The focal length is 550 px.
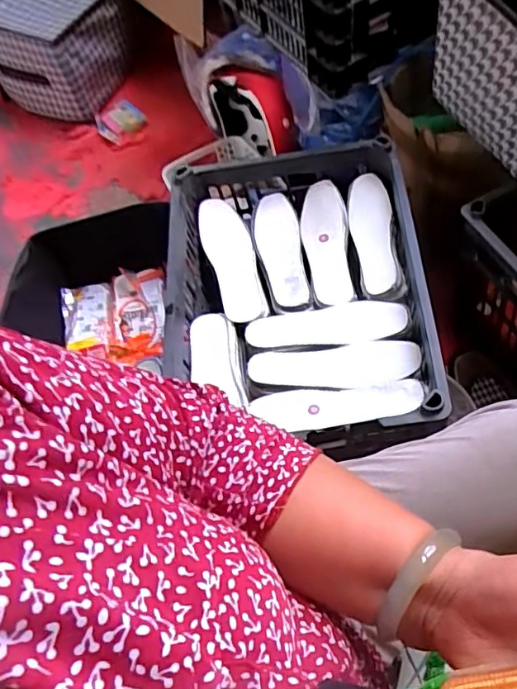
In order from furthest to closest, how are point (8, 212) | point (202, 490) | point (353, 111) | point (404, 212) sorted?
point (8, 212), point (353, 111), point (404, 212), point (202, 490)

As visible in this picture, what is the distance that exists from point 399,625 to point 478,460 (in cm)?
16.2

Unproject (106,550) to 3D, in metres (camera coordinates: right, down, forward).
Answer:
(-0.056, 0.080, 0.210)

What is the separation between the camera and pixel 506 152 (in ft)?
2.46

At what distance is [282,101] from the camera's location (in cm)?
122.7

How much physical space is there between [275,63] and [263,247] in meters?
0.52

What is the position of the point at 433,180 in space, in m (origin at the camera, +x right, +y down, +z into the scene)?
(0.286, -0.252, 0.892)

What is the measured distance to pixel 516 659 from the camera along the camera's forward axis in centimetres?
23.7

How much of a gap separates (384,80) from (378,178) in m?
0.17

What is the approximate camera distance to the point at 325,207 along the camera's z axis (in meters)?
0.91

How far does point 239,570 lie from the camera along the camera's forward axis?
0.25 meters

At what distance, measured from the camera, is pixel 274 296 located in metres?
0.84

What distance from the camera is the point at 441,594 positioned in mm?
265

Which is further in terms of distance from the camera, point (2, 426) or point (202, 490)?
point (202, 490)

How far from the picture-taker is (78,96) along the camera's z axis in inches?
64.26

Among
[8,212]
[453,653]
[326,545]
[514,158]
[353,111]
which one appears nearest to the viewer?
[453,653]

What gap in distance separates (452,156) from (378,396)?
0.42 meters

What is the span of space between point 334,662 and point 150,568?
14.2 cm

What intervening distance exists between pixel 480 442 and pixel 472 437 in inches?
0.39

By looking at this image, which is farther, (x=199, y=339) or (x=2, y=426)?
(x=199, y=339)

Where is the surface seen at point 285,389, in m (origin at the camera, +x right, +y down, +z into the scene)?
(0.040, 0.064, 0.728)

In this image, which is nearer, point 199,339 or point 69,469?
point 69,469

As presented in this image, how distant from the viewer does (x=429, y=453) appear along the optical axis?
0.42 metres
